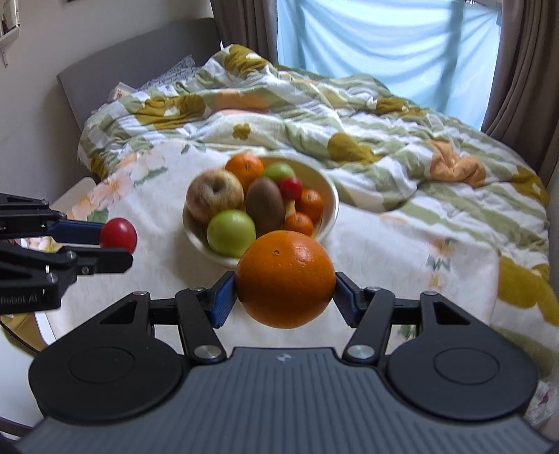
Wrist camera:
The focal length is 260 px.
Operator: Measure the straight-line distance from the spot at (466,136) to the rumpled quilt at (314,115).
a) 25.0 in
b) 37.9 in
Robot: a
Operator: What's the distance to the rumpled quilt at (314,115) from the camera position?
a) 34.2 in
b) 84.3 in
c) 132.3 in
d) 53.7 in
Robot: a
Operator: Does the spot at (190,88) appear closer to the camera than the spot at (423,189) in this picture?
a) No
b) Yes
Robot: a
